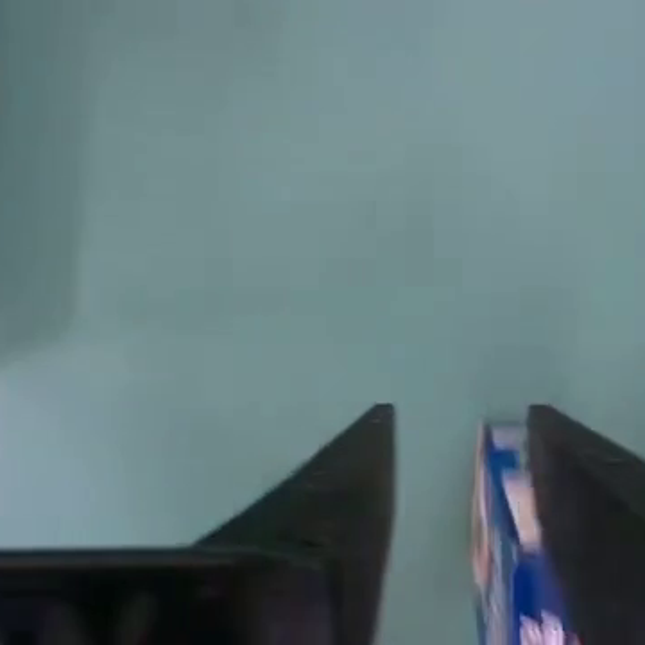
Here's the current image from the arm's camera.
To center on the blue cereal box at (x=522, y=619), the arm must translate right.
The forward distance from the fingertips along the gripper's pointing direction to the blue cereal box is 29 millimeters.
